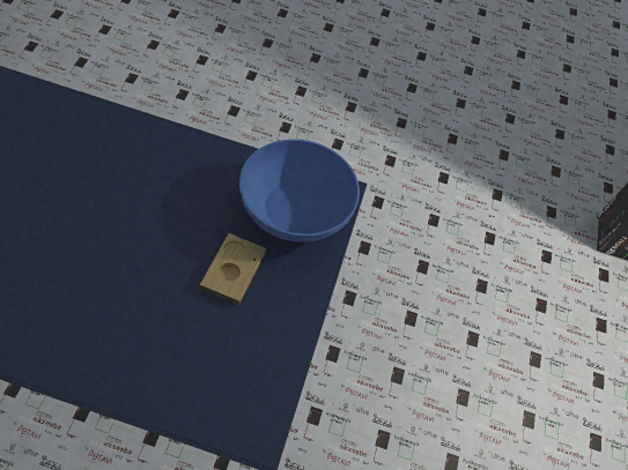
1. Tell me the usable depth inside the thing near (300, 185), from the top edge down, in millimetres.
66 mm.
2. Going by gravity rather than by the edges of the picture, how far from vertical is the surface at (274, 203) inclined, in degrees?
90°.
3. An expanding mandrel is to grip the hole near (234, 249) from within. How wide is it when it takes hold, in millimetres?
36 mm.
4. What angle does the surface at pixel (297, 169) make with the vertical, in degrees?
48°.
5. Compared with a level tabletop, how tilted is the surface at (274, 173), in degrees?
40°.
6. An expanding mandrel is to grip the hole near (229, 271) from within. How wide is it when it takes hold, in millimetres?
36 mm.
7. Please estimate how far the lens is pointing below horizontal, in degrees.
55°.
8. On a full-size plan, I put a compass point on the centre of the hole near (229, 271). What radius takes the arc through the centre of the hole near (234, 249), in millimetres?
45 mm.
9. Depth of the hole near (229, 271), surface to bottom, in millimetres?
13 mm.
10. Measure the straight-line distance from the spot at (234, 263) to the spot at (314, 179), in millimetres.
241 mm.
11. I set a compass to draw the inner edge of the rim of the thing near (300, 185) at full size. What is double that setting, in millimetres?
203 mm.
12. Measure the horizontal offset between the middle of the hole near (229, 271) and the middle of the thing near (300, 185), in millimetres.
189 mm.
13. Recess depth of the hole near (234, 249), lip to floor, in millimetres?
5 mm.
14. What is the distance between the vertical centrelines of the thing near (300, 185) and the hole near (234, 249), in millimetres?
152 mm.
